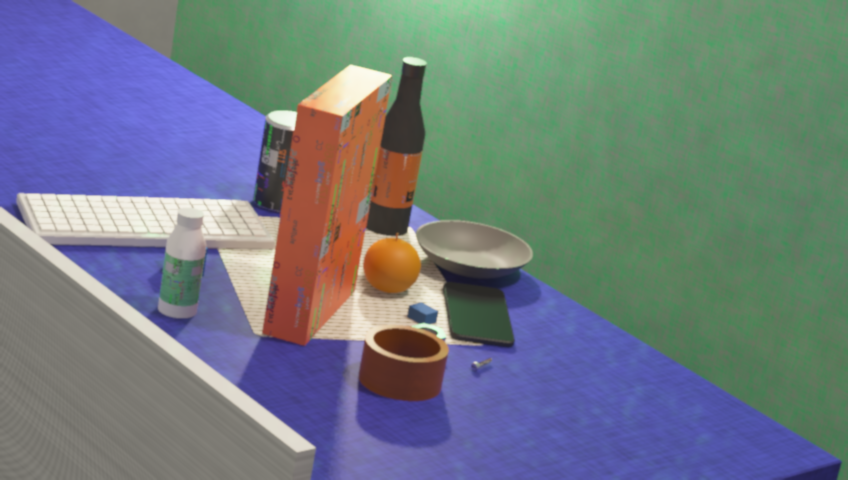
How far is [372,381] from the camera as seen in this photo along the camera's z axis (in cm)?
227.3

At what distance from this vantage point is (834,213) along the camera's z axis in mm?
2590

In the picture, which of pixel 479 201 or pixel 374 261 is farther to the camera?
pixel 479 201

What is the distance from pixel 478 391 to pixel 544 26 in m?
0.791

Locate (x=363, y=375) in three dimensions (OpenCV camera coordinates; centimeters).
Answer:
(-6.7, 14.9, 228.5)

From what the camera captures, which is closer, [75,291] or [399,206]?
[75,291]

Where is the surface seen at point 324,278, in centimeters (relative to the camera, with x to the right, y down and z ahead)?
(-11.3, 4.4, 235.9)

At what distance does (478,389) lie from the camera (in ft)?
7.636

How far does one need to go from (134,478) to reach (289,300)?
0.446 meters

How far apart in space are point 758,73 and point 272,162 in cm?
63.6

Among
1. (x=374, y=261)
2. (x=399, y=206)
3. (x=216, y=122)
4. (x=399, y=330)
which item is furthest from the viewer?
(x=216, y=122)

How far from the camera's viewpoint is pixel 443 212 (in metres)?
3.162

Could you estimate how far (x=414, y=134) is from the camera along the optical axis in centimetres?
266.6

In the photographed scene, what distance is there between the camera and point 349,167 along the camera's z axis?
2338mm

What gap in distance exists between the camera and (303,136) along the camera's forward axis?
2.272 m

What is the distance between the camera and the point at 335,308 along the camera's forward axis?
2.447m

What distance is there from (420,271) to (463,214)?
51.9 cm
